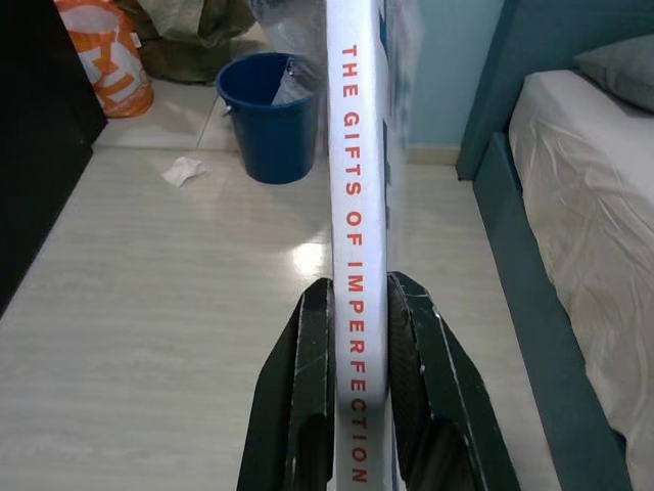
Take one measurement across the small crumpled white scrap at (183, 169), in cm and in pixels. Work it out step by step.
Real size ≈ 11.8 cm
Endpoints: (165, 180), (199, 160)
Size in the image = √((199 − 165)² + (180 − 160)²) = 39 px
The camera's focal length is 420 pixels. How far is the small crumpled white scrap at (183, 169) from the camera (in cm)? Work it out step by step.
Distance from the camera = focal length × real size ÷ size in the image = 420 × 11.8 ÷ 39 = 127.1 cm
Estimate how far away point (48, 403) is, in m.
0.819
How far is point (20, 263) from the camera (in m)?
0.990
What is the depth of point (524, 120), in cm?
95.4
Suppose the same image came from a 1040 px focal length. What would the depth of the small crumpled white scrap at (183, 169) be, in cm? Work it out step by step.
Distance from the camera = focal length × real size ÷ size in the image = 1040 × 11.8 ÷ 39 = 314.7 cm
